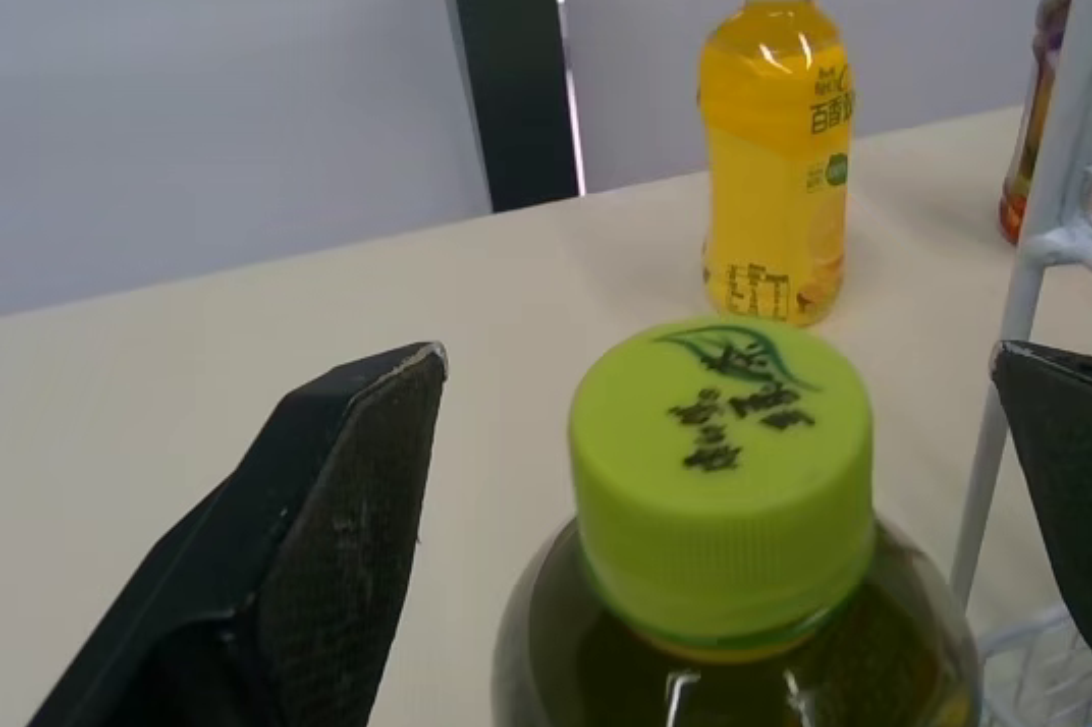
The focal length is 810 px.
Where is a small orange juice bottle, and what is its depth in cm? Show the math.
Pixel: (775, 147)
Endpoints: (707, 148), (848, 148)
Span in the image = 848 - 707 = 141 px
Actual span ≈ 5.7 cm
Depth = focal length × actual span / span in the image = 810 × 5.7 / 141 = 32.7 cm
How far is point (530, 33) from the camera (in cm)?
55.8
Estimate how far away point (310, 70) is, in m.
0.54
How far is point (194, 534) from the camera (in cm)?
6.2
